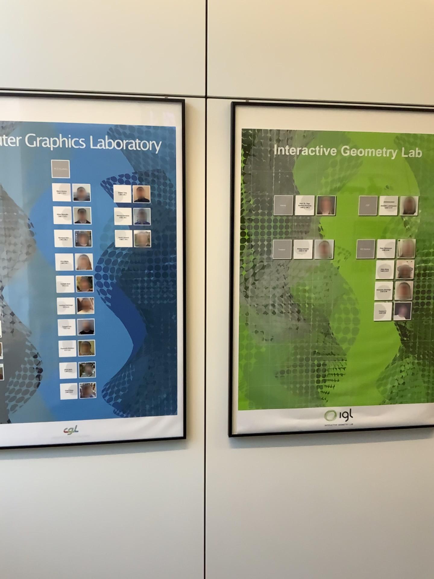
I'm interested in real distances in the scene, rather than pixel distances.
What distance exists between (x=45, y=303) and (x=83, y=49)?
91cm

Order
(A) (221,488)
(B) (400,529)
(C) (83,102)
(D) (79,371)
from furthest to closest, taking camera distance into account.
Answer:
(B) (400,529)
(A) (221,488)
(D) (79,371)
(C) (83,102)

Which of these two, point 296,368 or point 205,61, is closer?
point 205,61

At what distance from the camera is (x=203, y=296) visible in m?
1.88

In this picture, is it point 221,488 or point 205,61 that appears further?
point 221,488

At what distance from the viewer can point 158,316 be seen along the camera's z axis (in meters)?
1.84

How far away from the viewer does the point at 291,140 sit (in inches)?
71.6

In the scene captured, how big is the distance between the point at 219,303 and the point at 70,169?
2.43ft

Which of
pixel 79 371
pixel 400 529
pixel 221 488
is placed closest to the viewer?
pixel 79 371

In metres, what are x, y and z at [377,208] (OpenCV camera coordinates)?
(0.63, -0.29, 1.90)

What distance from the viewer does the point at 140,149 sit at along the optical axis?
68.9 inches

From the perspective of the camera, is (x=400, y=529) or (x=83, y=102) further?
(x=400, y=529)

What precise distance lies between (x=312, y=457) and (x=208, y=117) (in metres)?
1.43

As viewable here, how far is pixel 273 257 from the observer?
1865 millimetres

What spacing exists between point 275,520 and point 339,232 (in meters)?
1.23

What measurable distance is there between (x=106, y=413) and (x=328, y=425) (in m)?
0.90

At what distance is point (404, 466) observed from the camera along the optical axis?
6.86ft

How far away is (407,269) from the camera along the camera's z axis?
193 centimetres

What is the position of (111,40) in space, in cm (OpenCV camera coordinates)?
(-37, -86, 171)

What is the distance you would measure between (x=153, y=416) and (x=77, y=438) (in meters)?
0.31

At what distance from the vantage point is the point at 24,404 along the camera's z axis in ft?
6.00

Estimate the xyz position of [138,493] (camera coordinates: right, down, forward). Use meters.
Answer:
(-0.32, 0.85, 1.95)

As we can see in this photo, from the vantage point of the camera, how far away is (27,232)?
1.74 meters
